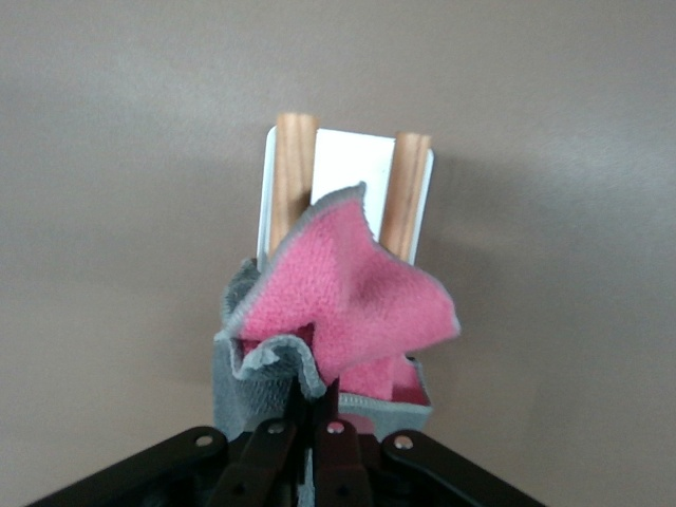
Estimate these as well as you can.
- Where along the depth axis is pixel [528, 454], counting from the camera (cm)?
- 32.3 cm
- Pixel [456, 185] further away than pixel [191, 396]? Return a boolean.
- false
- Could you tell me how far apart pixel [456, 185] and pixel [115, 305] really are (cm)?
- 25.7 cm
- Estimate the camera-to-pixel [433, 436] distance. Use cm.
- 32.1 cm
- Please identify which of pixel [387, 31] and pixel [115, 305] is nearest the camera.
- pixel [387, 31]
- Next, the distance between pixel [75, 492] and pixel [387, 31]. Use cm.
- 26.1 cm
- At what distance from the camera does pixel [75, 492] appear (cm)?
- 9.0 cm
